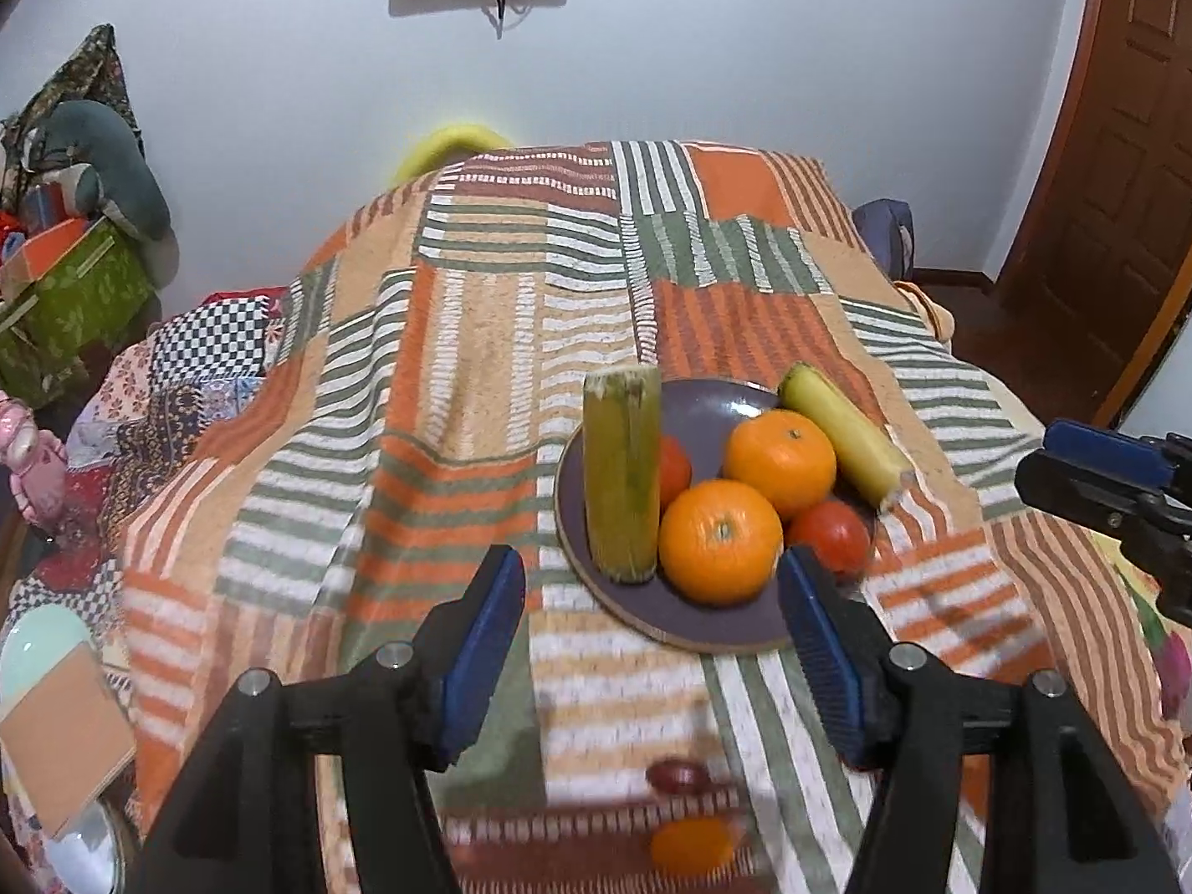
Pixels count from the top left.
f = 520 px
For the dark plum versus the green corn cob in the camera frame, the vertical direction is down.
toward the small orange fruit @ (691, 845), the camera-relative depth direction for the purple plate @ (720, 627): closer
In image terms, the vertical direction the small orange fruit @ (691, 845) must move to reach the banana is up.
